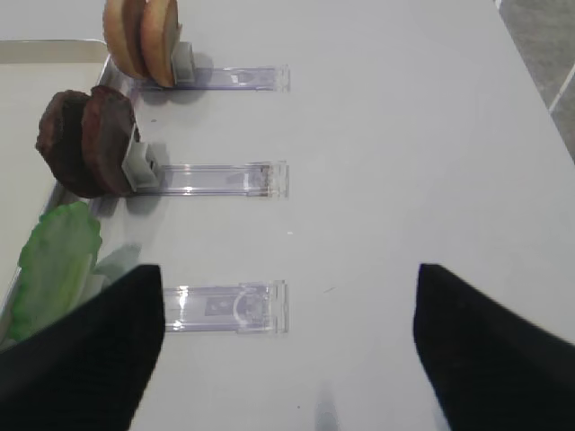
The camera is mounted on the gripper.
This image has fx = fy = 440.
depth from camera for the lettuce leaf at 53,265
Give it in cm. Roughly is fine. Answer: Looks like 27cm.
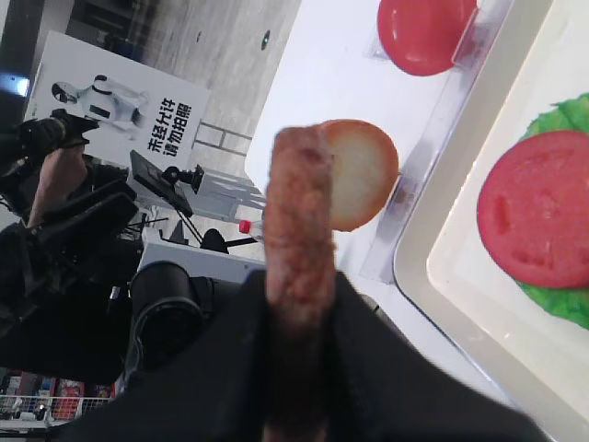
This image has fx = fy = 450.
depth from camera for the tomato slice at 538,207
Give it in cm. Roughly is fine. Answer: Looks like 23cm.
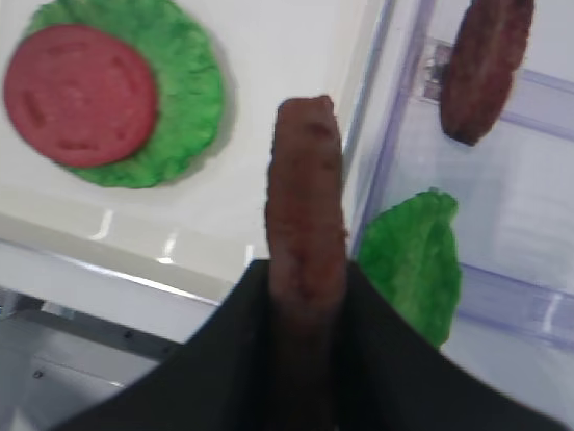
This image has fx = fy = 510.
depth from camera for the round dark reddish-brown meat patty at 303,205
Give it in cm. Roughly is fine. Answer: Looks like 10cm.
